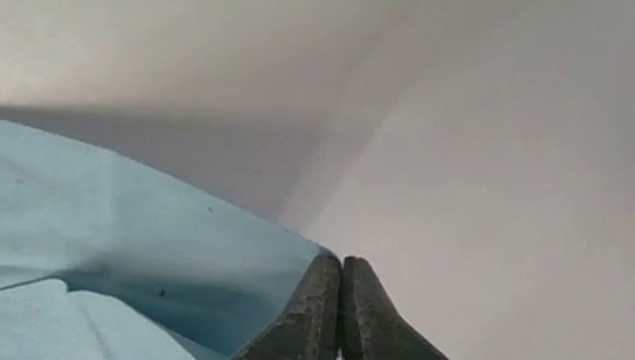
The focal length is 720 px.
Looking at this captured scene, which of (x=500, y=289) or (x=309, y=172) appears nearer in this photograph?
(x=309, y=172)

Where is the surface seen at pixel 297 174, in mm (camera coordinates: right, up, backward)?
(-5, 1, -182)

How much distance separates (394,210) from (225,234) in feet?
0.149

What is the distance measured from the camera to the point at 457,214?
19.8cm

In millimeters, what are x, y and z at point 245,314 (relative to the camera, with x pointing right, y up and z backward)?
(-19, -36, -192)

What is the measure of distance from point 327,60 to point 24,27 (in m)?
0.066

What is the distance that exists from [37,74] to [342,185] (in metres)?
0.077

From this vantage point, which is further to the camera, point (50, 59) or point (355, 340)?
point (50, 59)

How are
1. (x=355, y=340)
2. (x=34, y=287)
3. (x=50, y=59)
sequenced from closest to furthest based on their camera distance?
(x=355, y=340) < (x=50, y=59) < (x=34, y=287)

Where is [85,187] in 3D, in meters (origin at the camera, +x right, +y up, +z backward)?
(-0.054, -0.002, -0.169)

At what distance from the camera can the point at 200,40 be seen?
16.2 cm

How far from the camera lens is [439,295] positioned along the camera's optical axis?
211 millimetres

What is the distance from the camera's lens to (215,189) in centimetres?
17.9

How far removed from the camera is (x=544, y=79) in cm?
18.5

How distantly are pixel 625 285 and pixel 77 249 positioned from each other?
0.166 meters

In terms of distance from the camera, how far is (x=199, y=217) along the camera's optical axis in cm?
18.0

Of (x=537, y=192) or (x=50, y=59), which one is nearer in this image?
(x=50, y=59)

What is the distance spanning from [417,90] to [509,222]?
52 mm

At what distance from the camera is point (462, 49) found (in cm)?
17.6

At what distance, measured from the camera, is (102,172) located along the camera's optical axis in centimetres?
16.9

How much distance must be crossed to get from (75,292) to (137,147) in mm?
42

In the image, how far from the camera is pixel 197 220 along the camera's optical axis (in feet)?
0.590

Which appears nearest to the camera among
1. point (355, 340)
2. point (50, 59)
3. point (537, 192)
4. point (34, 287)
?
point (355, 340)
